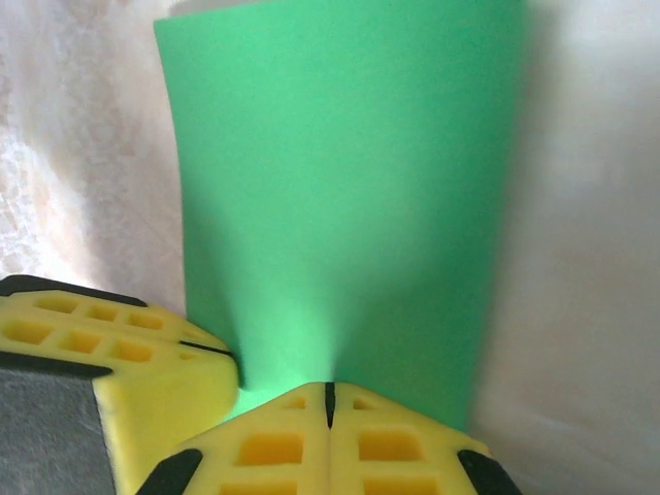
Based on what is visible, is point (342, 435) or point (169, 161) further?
point (169, 161)

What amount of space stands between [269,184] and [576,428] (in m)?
0.07

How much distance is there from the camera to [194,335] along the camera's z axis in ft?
0.41

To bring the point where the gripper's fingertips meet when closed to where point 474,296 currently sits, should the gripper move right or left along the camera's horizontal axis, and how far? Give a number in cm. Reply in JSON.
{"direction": "right", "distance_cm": 2.4}

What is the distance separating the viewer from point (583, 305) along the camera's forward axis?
0.190ft

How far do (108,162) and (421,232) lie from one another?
0.13 meters

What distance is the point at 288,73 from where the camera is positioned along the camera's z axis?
0.08 meters

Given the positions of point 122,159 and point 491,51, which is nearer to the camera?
point 491,51

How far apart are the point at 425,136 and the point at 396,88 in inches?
0.39

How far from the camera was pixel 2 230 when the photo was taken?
28.2 cm

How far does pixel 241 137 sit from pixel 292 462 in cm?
7.2

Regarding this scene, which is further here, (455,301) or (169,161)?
(169,161)

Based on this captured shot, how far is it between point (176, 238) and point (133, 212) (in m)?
0.03

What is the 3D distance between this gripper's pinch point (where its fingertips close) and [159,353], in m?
0.05

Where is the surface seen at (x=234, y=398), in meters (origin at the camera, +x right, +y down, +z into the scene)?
(-0.029, 0.044, 0.122)

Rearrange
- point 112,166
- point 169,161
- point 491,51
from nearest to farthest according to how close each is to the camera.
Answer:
point 491,51
point 169,161
point 112,166

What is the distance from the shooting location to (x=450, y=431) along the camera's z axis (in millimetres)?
69

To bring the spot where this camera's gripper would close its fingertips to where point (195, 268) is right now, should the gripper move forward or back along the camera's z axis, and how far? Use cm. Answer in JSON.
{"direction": "forward", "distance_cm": 3.2}

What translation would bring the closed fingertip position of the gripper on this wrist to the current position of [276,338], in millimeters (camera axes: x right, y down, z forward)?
(-15, -13, 13)

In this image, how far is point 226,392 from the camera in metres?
0.12

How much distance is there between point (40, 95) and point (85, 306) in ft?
0.38

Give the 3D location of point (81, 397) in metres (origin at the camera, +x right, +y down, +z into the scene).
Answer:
(-0.057, 0.033, 0.092)

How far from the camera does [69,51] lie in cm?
14.9

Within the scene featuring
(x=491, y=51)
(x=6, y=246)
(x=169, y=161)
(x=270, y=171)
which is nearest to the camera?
(x=491, y=51)

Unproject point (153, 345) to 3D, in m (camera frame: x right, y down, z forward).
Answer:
(-0.049, 0.026, 0.111)

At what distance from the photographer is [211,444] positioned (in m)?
0.07

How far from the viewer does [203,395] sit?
111 millimetres
